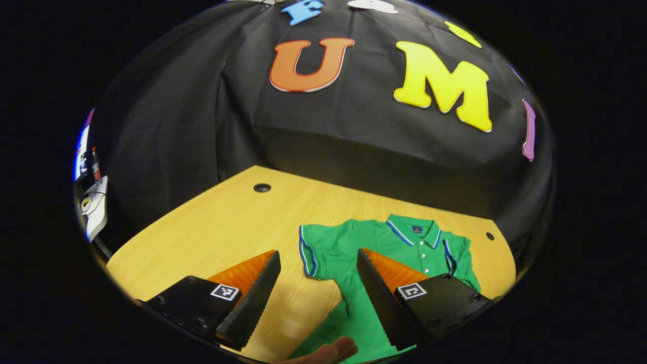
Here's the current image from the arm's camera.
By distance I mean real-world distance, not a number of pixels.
> how far between pixel x=383, y=207 and pixel x=344, y=89
About 16.3 in apart.
> Camera-to-pixel x=383, y=207 range?
Pixel x=383, y=207 sits about 17.4 in away.
> Which is the more faraway one, pixel x=329, y=164 or pixel x=347, y=260?
Pixel x=329, y=164 is further away.
> Depth reading at pixel x=333, y=136?
It's about 18.1 in away.
> I'd like the distance from the camera to pixel x=344, y=89.
About 15.6 in.
> I want to know how far pixel x=246, y=207 is from the camera.
I'd say 14.0 in.
> How far from pixel x=246, y=207 is pixel x=267, y=148?
About 11.3 in.
> depth of pixel x=267, y=148
That's 21.6 in.
